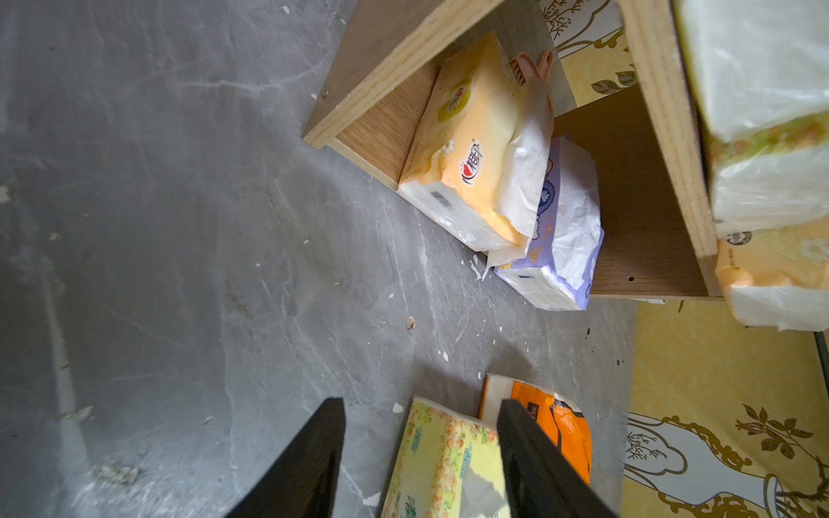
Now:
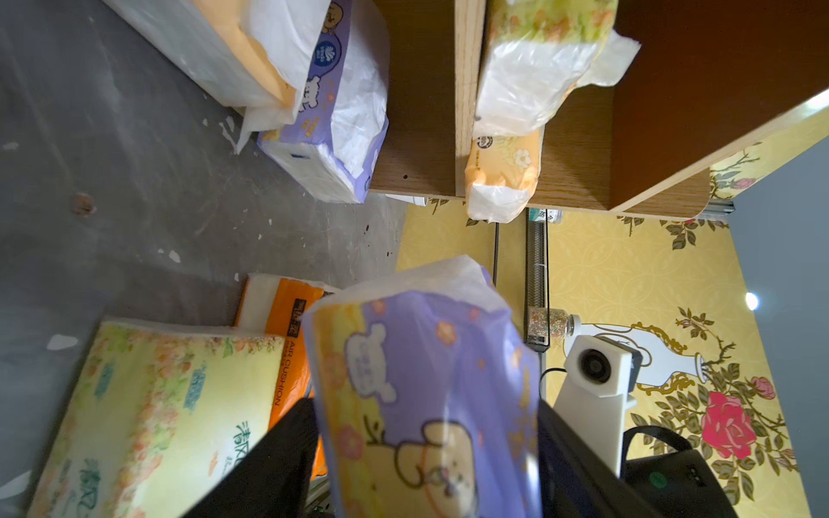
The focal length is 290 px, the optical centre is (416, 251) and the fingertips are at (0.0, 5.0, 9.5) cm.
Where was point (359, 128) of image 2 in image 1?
[578, 248]
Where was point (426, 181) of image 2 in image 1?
[660, 281]
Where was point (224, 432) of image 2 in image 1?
[482, 514]
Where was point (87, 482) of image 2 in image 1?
[409, 513]
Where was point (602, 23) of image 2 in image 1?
out of view
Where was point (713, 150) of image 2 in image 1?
out of view
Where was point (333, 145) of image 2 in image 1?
[555, 266]
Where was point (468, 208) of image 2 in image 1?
[734, 313]
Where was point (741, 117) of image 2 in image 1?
out of view
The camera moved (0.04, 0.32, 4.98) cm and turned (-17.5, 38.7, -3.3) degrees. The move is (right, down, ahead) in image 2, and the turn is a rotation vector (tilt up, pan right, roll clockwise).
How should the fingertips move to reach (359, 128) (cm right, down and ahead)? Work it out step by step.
In image 1: (578, 248)
Lens distortion: small, but non-square pixels can throw off triangulation
Depth ~ 19.9 cm
Right of the camera ~ -3.9 cm
Down from the camera ~ -7.9 cm
From the fingertips = (right, down, depth) - fingertips = (-3.9, -7.9, 19.9) - (0.0, 5.0, 9.5) = (-3.9, -12.9, 10.4) cm
If I closed now, would that point be between the fingertips? no
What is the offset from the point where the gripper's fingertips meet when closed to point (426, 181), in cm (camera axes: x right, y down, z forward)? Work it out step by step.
In image 1: (660, 281)
Lens distortion: small, but non-square pixels can throw off triangulation
Depth ~ 31.3 cm
Right of the camera ~ 1.0 cm
Down from the camera ~ -7.1 cm
From the fingertips = (right, down, depth) - fingertips = (1.0, -7.1, 31.3) - (0.0, 5.0, 9.5) = (1.0, -12.1, 21.8) cm
If I closed now, would that point be between the fingertips? no
